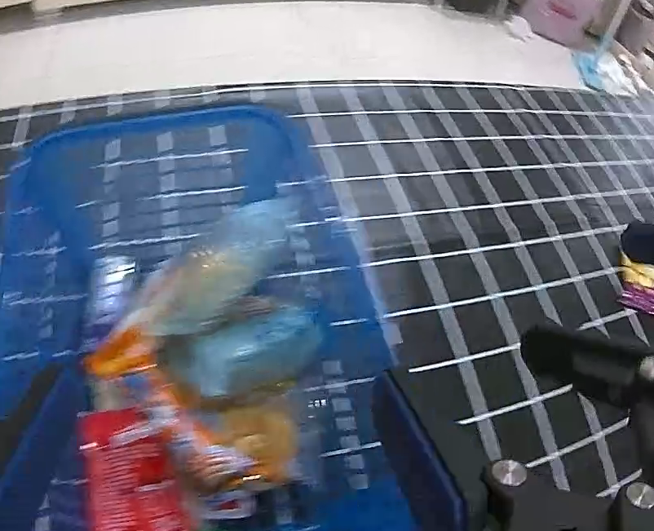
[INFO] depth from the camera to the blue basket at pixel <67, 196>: 11.2 inches
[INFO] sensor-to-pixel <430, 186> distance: 18.3 inches
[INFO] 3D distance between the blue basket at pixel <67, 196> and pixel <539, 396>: 14.5 inches
